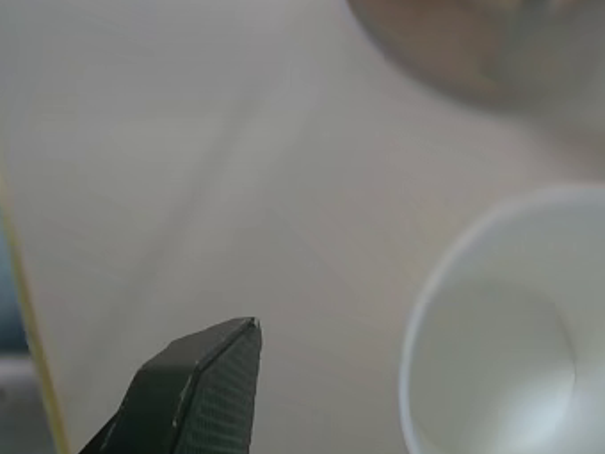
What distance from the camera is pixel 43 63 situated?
22.2 cm

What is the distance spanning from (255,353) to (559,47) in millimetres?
166

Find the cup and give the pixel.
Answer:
(580, 383)

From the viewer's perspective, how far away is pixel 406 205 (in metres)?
0.214

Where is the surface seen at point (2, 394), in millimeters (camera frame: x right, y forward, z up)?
(-158, 384, -89)

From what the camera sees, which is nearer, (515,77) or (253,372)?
(253,372)

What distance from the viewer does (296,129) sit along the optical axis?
219mm

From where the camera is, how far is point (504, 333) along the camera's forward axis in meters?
0.204

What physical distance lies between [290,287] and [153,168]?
2.13 inches

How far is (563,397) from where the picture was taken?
0.652ft

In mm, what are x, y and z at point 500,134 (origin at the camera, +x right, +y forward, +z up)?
(62, 217, 29)

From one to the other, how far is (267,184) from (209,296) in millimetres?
38

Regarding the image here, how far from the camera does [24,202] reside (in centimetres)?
21.5

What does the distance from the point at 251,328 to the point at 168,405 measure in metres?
0.028

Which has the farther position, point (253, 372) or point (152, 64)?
point (152, 64)

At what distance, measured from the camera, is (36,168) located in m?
0.217

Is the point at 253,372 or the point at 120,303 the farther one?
the point at 120,303

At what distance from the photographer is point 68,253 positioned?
21.3 centimetres
